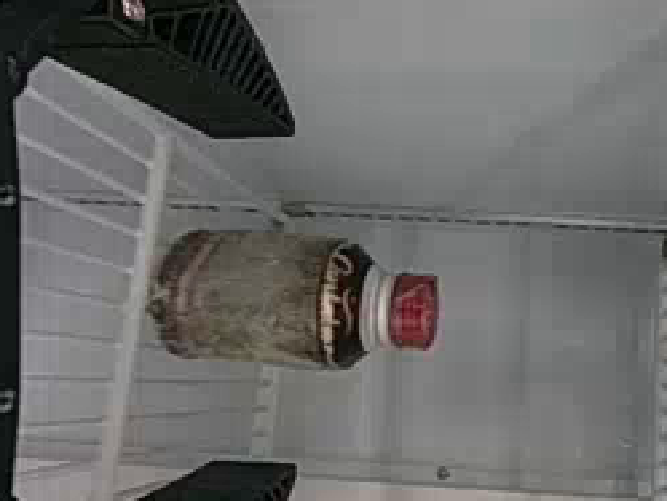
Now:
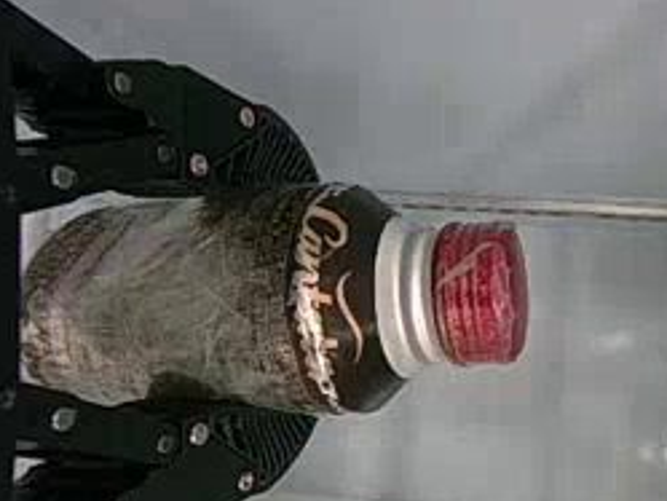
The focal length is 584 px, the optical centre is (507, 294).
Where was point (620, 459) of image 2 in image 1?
[574, 420]
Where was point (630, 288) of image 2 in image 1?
[581, 284]
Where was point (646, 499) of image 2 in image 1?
[595, 451]
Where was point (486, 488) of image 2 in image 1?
[467, 447]
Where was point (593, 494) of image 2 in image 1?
[553, 449]
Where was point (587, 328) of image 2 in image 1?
[547, 316]
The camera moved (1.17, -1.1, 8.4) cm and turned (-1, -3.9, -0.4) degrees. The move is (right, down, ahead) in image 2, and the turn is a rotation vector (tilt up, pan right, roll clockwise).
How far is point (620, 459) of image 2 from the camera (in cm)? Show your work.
Match in image 1: (574, 420)
Lens distortion: small
Corrected for the turn = (574, 420) rotated by (1, 3.9, 0.4) degrees = (613, 411)
Parallax in y = 411 - 459 = -48 px
Pixels from centre = 411 - 294 = 117 px
Depth = (focal length * move down - pixels from centre * move ahead) / parallax = (584 * (-1.1) - 117 * 8.4) / (-48) = (-642.4 - 982.8) / (-48) = -1625.2 / (-48) = 33.9 cm
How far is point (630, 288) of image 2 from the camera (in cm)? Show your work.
Match in image 1: (581, 284)
Lens distortion: small
Corrected for the turn = (581, 284) rotated by (1, 3.9, 0.4) degrees = (622, 274)
Parallax in y = 274 - 288 = -14 px
Pixels from centre = 274 - 294 = -20 px
Depth = (focal length * move down - pixels from centre * move ahead) / parallax = (584 * (-1.1) - (-20) * 8.4) / (-14) = (-642.4 - (-168)) / (-14) = -474.4 / (-14) = 33.9 cm
